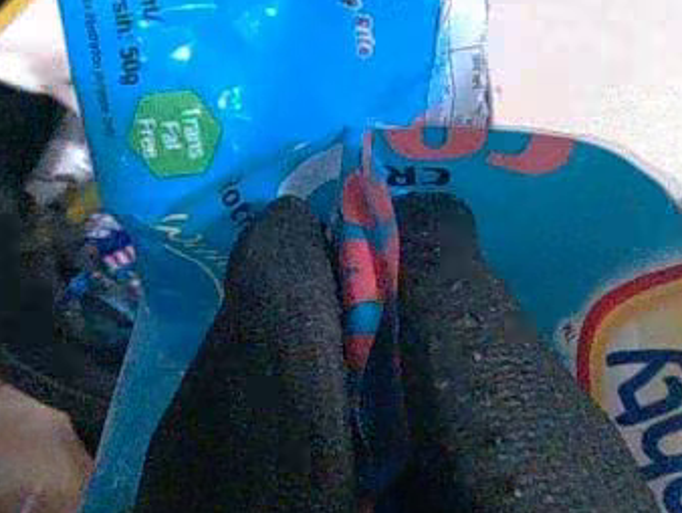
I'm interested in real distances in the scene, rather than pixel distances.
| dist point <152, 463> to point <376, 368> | 2.1 cm. |
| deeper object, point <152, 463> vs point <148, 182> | Point <148, 182>. |
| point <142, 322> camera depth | 11.5 cm. |
